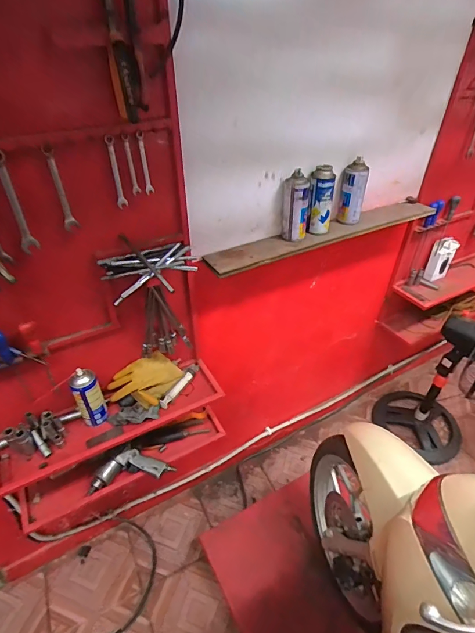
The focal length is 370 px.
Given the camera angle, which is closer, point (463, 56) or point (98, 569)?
point (463, 56)

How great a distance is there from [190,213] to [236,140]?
0.192 metres

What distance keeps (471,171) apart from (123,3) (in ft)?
4.019

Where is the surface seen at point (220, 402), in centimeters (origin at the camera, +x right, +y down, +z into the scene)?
(-5.9, 30.7, 133.5)

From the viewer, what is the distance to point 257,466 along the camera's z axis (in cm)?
159.4

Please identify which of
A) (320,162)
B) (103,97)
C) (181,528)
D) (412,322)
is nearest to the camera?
(103,97)

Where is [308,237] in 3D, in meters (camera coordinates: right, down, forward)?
(0.192, -0.214, 1.014)

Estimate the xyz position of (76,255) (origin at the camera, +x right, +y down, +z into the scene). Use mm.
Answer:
(-340, -128, 785)

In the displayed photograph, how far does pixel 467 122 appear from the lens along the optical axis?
1153 millimetres

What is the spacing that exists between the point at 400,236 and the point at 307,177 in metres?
0.543

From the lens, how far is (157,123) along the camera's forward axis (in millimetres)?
713

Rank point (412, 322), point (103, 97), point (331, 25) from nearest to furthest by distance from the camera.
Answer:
1. point (103, 97)
2. point (331, 25)
3. point (412, 322)

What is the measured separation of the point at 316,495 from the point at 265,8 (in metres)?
1.337

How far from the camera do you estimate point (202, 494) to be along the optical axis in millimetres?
1531

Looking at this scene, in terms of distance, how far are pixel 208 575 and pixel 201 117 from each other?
57.43 inches

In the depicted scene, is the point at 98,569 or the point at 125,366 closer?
the point at 125,366

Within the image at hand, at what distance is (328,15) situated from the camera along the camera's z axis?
0.806 meters

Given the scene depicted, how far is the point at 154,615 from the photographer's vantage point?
1230mm

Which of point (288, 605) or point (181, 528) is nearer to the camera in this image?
point (288, 605)

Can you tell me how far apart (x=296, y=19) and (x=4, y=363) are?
37.16 inches

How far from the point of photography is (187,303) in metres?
0.973

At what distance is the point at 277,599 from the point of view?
1.242 m

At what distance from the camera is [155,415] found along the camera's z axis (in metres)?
0.985
